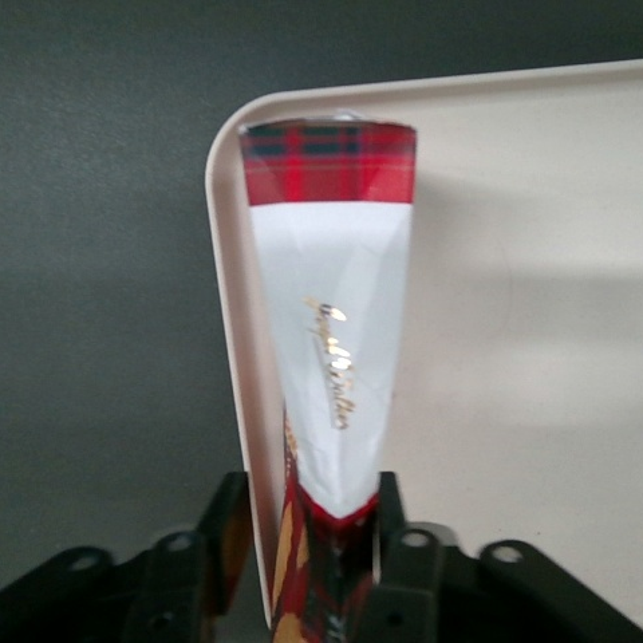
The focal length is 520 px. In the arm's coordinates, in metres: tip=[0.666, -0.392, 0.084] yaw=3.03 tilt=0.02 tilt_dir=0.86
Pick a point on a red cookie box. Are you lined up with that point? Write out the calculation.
Red cookie box: at (328, 336)
Going straight down, the gripper lands at: (305, 494)
Gap right in the image ≈ 0.010 m
Gap up in the image ≈ 0.057 m
Image right, in the arm's axes = (cos(yaw), sin(yaw)) = (cos(3.03), sin(3.03)) = (-0.994, 0.111)
Image up, in the arm's axes = (-sin(yaw), cos(yaw)) = (-0.111, -0.994)
Move = gap right × image right + gap up × image up = 0.010 × (-0.994, 0.111) + 0.057 × (-0.111, -0.994) = (-0.016, -0.056) m
Goal = tip + move = (0.666, -0.392) + (-0.016, -0.056) = (0.650, -0.448) m
Length of the move = √((-0.016)² + (-0.056)²) = 0.058 m
Lined up (within 0.02 m)? 0.058 ≥ 0.02, so no
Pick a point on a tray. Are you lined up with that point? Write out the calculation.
Tray: at (582, 295)
Going straight down, the gripper lands at: (305, 494)
Gap right in the image ≈ 0.115 m
Gap up in the image ≈ 0.053 m
Image right, in the arm's axes = (cos(yaw), sin(yaw)) = (cos(3.03), sin(3.03)) = (-0.994, 0.111)
Image up, in the arm's axes = (-sin(yaw), cos(yaw)) = (-0.111, -0.994)
Move = gap right × image right + gap up × image up = 0.115 × (-0.994, 0.111) + 0.053 × (-0.111, -0.994) = (-0.120, -0.040) m
Goal = tip + move = (0.666, -0.392) + (-0.120, -0.040) = (0.546, -0.432) m
Length of the move = √((-0.120)² + (-0.040)²) = 0.126 m
Lined up (within 0.02 m)? 0.126 ≥ 0.02, so no
